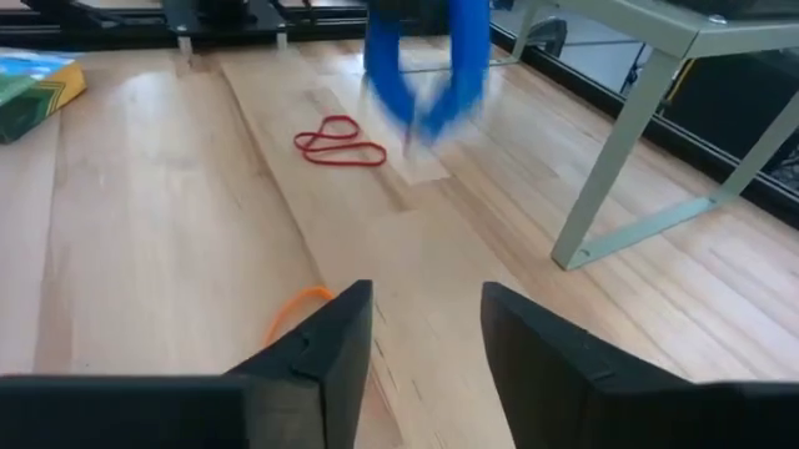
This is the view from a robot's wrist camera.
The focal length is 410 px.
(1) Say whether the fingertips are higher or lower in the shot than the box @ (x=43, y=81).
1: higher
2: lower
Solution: 2: lower
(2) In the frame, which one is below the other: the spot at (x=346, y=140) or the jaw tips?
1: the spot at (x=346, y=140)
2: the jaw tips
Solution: 2: the jaw tips
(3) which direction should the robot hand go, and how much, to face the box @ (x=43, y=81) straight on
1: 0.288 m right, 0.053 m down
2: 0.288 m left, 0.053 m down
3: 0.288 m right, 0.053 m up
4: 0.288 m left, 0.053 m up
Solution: 4: 0.288 m left, 0.053 m up
